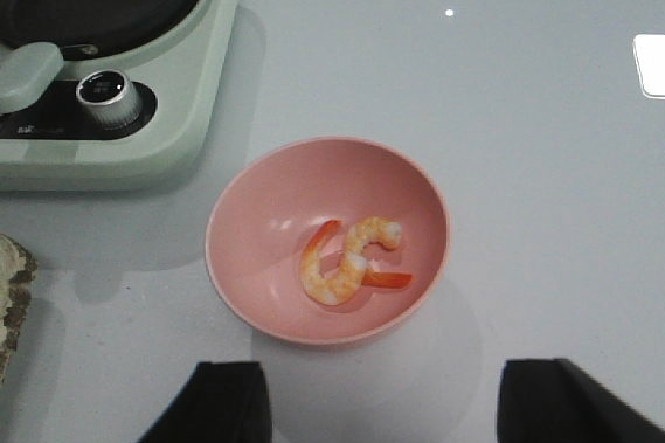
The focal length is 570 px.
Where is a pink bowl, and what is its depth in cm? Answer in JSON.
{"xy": [310, 182], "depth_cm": 36.0}
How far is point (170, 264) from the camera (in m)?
0.377
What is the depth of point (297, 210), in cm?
36.5
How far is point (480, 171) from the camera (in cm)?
40.9
